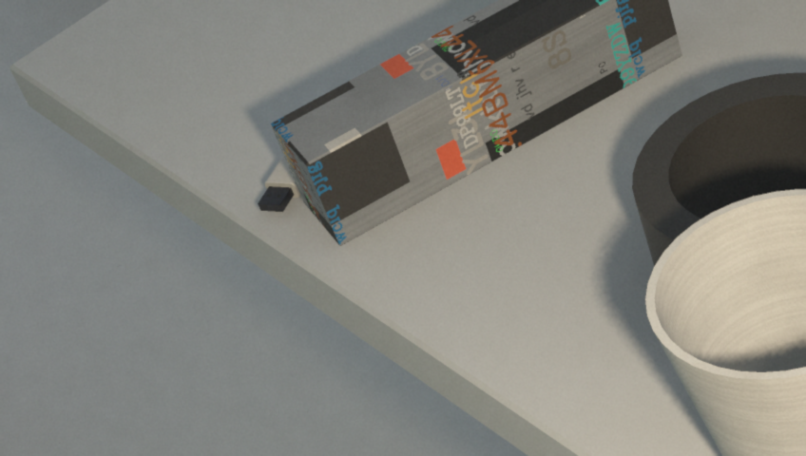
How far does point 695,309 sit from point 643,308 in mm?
97

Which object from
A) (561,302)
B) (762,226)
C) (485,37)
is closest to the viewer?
(762,226)

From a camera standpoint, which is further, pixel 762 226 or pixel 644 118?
pixel 644 118

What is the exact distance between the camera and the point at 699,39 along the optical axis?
2.971 feet

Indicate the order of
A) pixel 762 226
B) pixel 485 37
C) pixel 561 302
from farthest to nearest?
pixel 485 37 → pixel 561 302 → pixel 762 226

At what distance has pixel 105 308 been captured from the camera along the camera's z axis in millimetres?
2025

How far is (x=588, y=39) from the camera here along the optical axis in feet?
2.86

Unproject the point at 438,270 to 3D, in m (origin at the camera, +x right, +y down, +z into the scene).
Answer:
(0.015, 0.018, 0.837)

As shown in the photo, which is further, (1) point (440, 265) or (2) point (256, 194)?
(2) point (256, 194)

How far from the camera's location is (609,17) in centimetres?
87.1

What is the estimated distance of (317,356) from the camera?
6.147ft

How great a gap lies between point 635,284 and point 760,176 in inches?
2.68

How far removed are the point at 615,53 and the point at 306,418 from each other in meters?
0.98

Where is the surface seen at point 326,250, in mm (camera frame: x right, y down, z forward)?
(-33, 10, 870)

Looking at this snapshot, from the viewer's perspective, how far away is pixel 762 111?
786mm

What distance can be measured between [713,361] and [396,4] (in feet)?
1.18

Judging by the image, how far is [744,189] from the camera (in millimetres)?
809

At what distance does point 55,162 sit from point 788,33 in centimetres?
147.3

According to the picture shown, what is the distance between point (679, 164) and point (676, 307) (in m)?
0.11

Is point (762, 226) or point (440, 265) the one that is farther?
point (440, 265)

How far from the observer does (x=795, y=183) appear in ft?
2.65

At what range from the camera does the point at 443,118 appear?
2.816 ft

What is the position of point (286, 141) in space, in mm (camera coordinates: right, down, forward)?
(-49, -37, 857)
